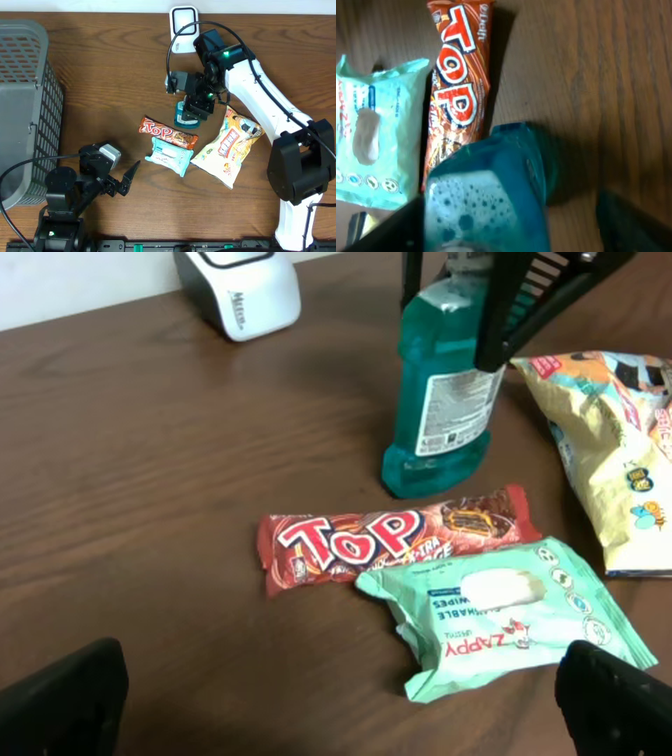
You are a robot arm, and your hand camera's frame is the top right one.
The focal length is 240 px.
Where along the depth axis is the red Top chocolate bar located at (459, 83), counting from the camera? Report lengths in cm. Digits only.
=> 17.9
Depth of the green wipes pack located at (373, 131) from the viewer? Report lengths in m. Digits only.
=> 0.175
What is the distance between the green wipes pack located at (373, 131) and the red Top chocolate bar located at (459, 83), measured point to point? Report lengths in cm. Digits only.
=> 7.3
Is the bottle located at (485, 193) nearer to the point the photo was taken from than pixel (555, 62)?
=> Yep.
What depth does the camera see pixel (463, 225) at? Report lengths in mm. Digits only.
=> 71
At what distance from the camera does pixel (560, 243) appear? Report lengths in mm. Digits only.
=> 194
